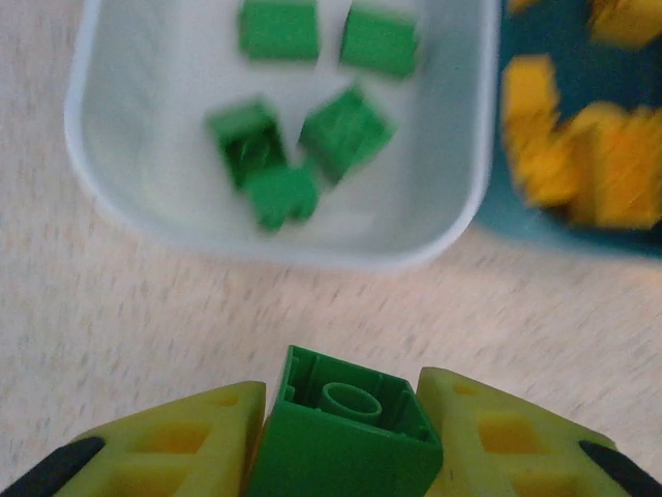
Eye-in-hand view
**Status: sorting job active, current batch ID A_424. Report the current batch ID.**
A_424

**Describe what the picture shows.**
A yellow gripper holds a green toy brick over a light speckled surface, near a white container of green bricks and a dark teal container of yellow-orange bricks.

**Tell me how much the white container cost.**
I can't tell what the white container cost from a photo.

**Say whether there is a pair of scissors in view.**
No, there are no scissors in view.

**what's the real distance the table located at 124,331 to the green brick located at 347,447**
167 millimeters

